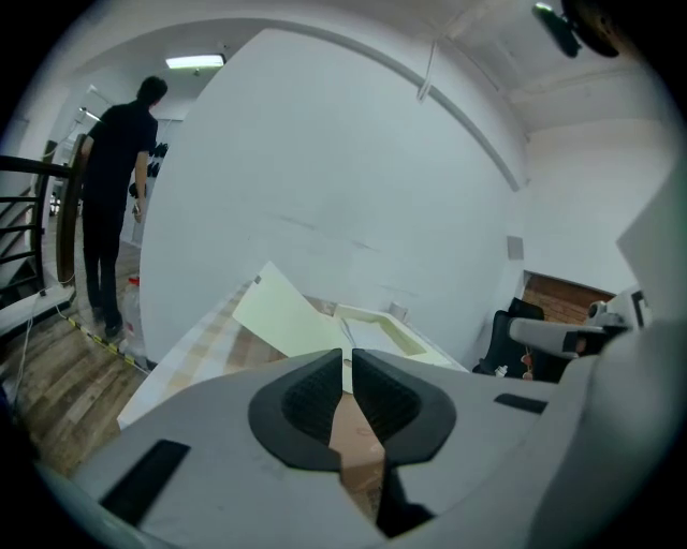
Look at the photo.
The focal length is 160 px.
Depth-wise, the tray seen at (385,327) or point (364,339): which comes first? point (364,339)
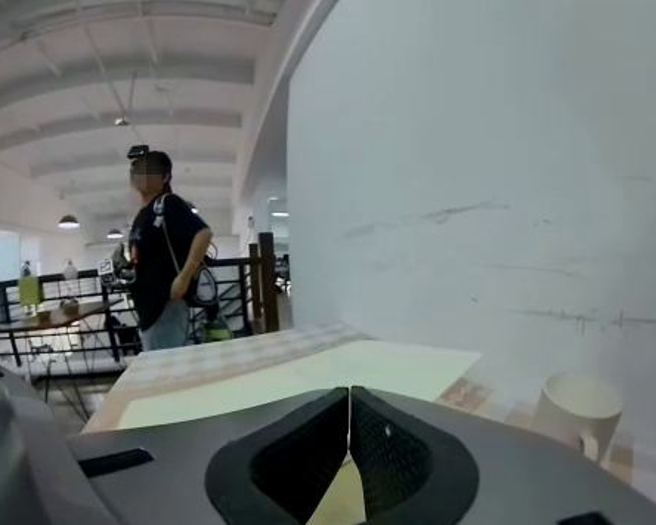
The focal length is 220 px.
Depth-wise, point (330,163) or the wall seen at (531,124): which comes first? wall seen at (531,124)
